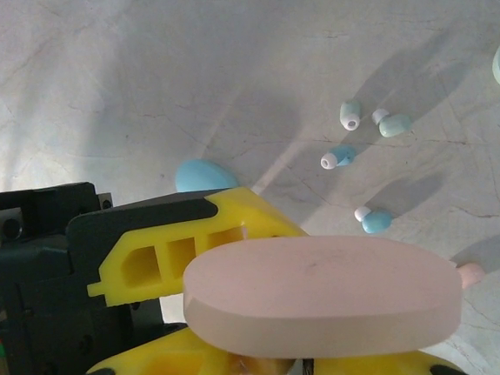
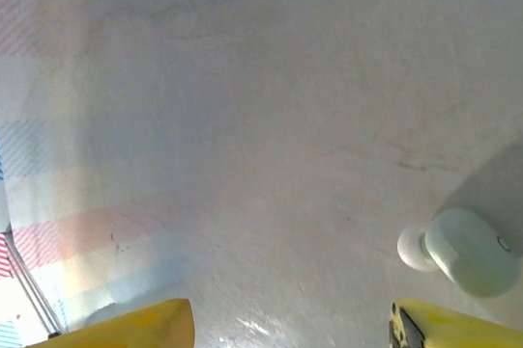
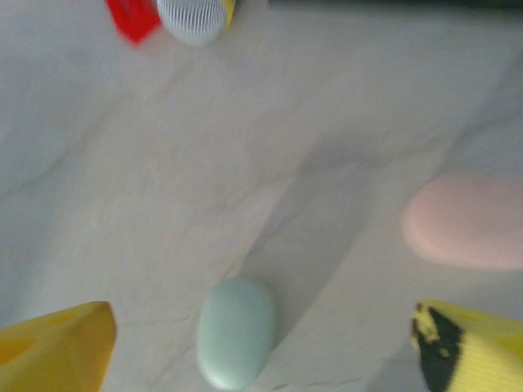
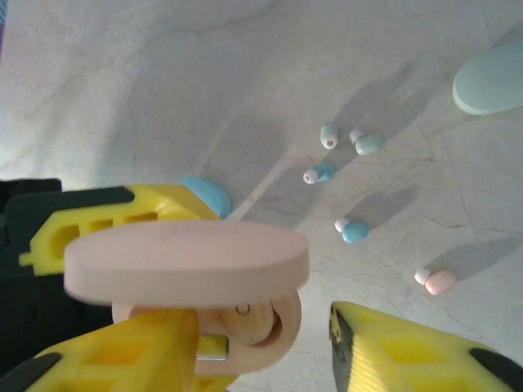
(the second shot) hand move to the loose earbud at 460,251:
1.6 in right; 0.6 in up; 0.3 in forward
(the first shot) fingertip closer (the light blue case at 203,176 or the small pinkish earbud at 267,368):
The small pinkish earbud
